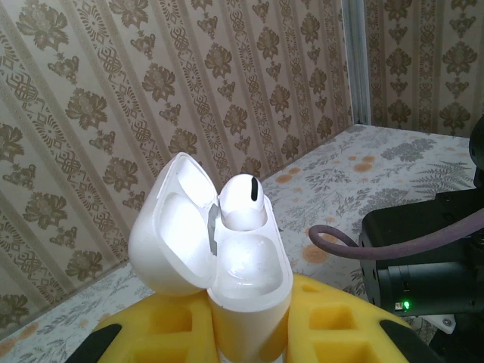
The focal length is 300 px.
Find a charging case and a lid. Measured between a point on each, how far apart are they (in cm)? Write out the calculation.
Charging case: pixel (244, 272), depth ≈ 7.5 cm
Lid: pixel (172, 249), depth ≈ 6.1 cm
Gap across the image ≈ 1.7 cm
Depth gap = 7.5 - 6.1 = 1.4 cm
Total distance = sqrt(gap across the image^2 + depth gap^2) = sqrt(1.7^2 + 1.4^2) = 2.2 cm
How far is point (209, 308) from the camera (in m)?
0.07
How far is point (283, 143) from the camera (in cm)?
79.7
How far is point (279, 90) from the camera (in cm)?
74.3
